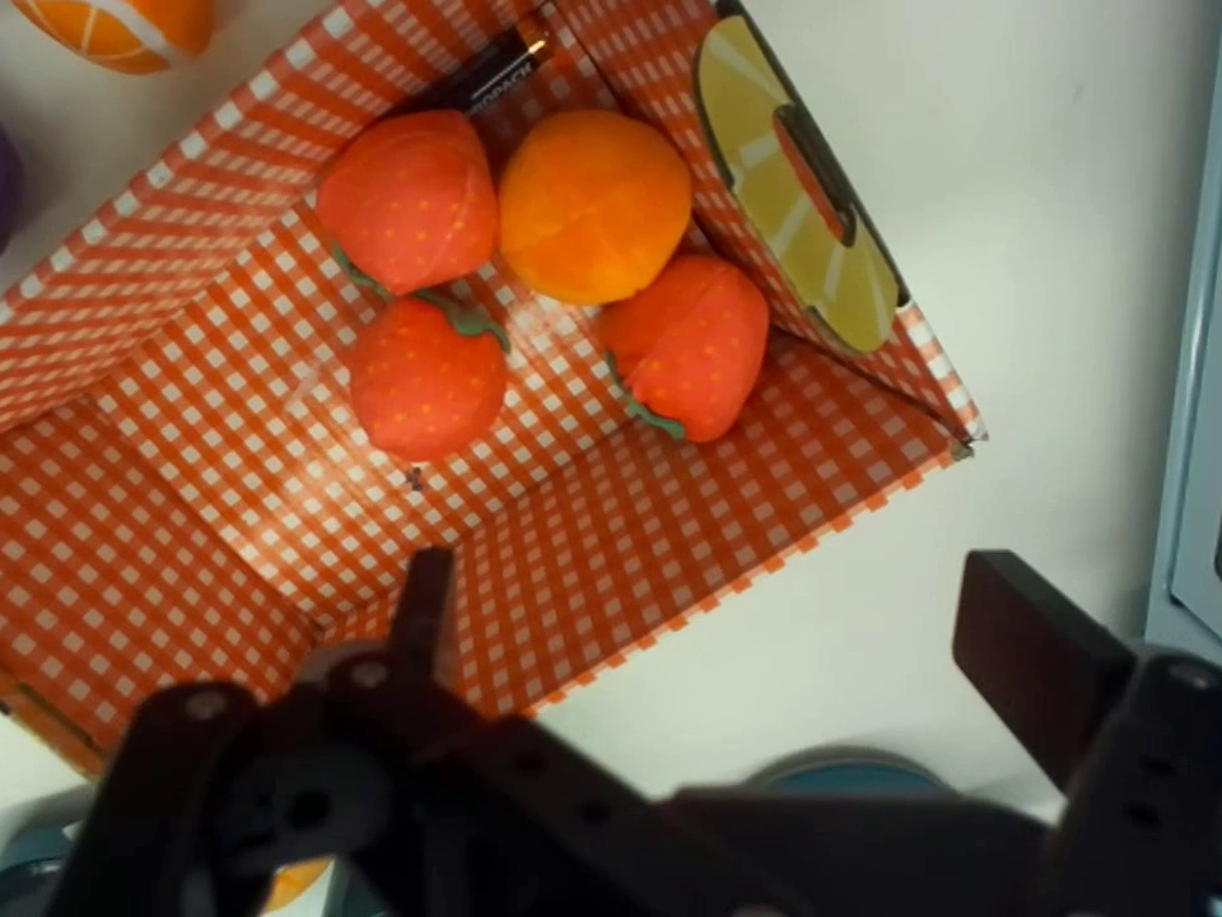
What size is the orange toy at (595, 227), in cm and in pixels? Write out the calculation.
Real size ~ 5.5 cm
Edge pixels: (595, 111), (595, 303)
Apparent size = 303 - 111 = 192 px
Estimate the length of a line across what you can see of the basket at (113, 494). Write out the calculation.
Real size ~ 18.1 cm
Edge pixels: (187, 134), (536, 707)
Apparent size = sqrt((536 - 187)**2 + (707 - 134)**2) = 671 px
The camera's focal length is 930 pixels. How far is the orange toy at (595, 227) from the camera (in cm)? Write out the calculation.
Depth = focal length * real size / apparent size = 930 * 5.5 / 192 = 26.6 cm
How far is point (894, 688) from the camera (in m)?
0.415
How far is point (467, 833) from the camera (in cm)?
9.2
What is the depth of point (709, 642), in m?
0.402
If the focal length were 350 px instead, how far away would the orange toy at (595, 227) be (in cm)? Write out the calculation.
Depth = focal length * real size / apparent size = 350 * 5.5 / 192 = 10.0 cm
